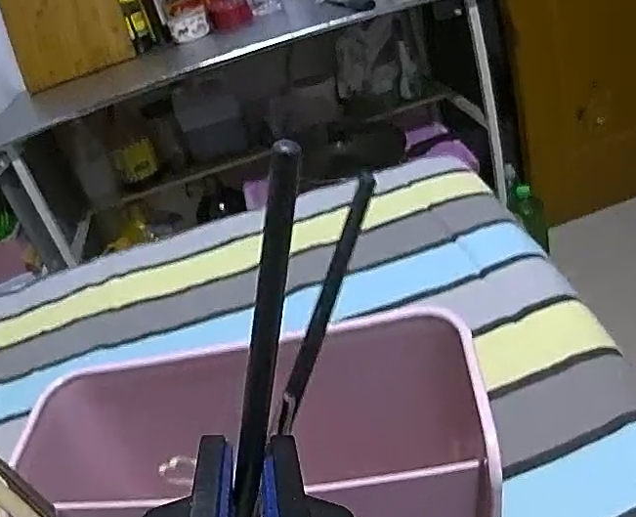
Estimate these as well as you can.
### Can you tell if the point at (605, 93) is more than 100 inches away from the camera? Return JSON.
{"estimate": false}

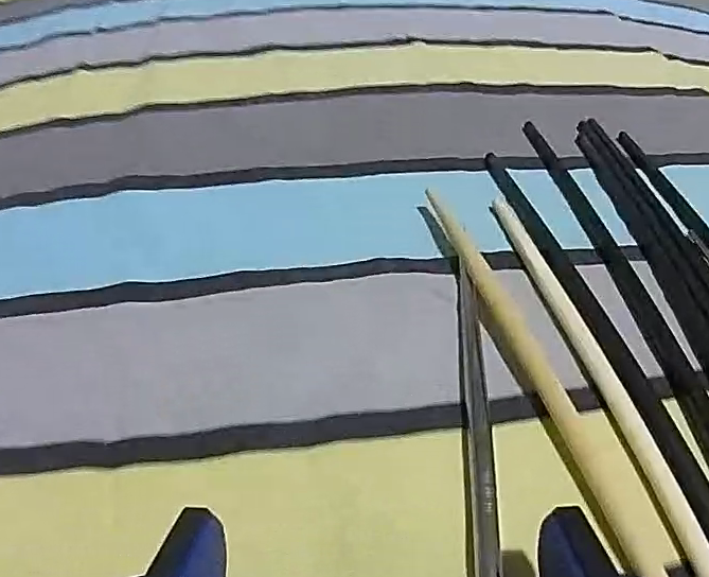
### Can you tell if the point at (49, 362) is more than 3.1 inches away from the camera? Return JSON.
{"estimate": true}

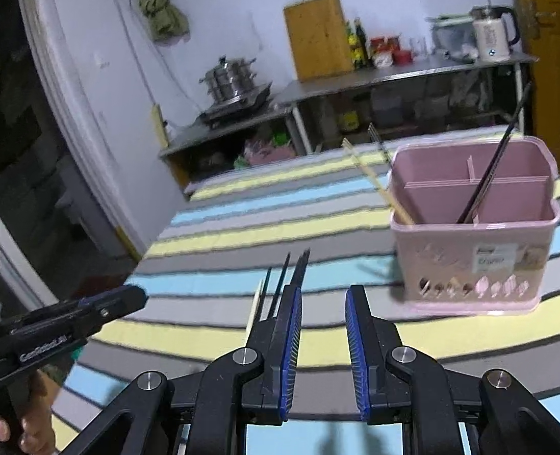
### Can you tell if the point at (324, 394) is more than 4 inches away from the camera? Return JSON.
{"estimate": true}

